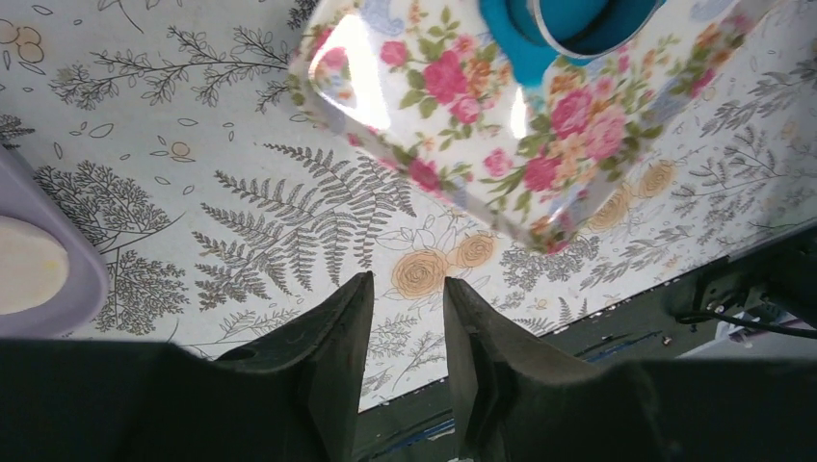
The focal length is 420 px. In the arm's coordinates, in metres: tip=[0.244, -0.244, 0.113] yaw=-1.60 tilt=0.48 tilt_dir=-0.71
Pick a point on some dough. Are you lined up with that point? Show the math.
Dough: pixel (32, 252)
Spot straight below the gripper: (350, 184)
Offset right in the picture ≈ -0.155 m
Offset up in the picture ≈ -0.013 m
Picture right, in the arm's axes = (cos(yaw), sin(yaw)) = (cos(-1.60), sin(-1.60)) = (-0.029, -1.000)
Picture up, in the arm's axes = (-sin(yaw), cos(yaw)) = (1.000, -0.029)
Move = offset right · picture right + offset up · picture up = -0.155 · (-0.029, -1.000) + (-0.013) · (1.000, -0.029) = (-0.009, 0.155) m
Target = tip + move = (0.244, -0.244) + (-0.009, 0.155) = (0.235, -0.089) m
Length of the move = √((-0.009)² + 0.155²) = 0.155 m
Lined up (within 0.02 m)? 0.155 ≥ 0.02, so no
